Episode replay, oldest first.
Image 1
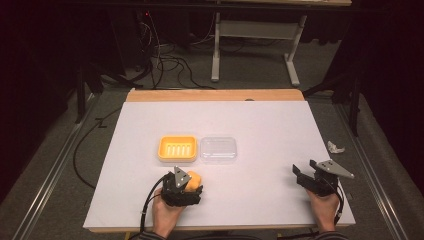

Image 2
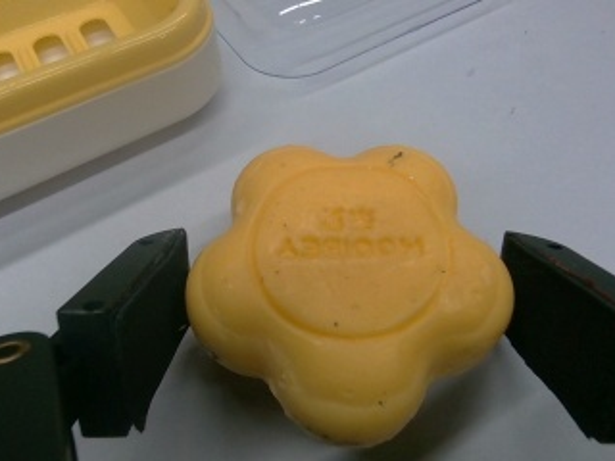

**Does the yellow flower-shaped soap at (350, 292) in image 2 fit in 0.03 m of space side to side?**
No.

